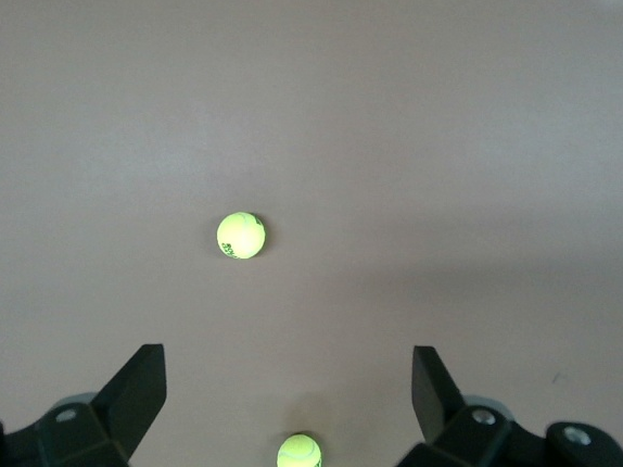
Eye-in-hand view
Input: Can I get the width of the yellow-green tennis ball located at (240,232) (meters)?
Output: 0.066
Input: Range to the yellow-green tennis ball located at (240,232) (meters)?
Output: 0.592
